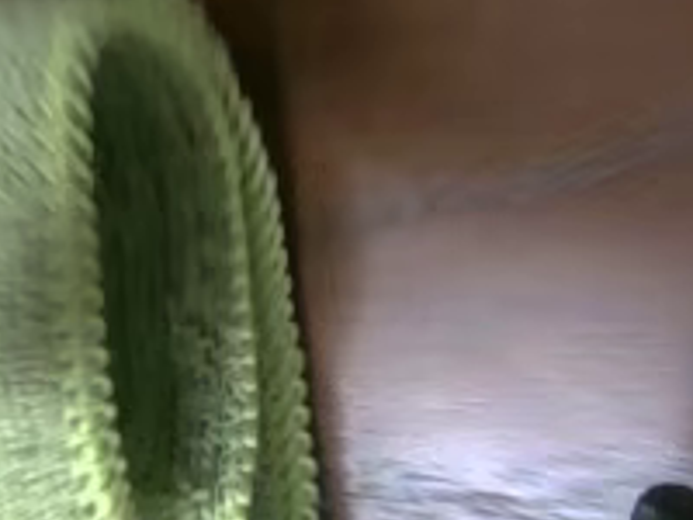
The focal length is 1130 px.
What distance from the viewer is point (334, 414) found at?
0.13 meters

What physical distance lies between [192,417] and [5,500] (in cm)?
2.6

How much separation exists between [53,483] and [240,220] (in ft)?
0.12

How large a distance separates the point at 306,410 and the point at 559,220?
0.04m

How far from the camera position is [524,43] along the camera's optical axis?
0.349ft

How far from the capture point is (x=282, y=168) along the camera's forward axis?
122 millimetres

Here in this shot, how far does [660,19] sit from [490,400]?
0.04 meters

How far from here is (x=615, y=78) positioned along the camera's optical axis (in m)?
0.10

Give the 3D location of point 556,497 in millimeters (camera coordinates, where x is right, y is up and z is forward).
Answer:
(20, -23, 118)

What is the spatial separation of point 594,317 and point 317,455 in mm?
37

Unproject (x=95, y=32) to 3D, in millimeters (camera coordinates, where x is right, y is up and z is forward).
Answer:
(-26, 23, 112)

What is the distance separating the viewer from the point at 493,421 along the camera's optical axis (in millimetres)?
119

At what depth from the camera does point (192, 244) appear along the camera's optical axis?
0.12 meters

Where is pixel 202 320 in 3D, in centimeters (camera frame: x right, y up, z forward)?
(-1.6, -0.7, 12.4)

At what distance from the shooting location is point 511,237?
11.2cm

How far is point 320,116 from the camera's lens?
118mm

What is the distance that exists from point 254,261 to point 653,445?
4.3cm

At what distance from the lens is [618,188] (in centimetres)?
10.6
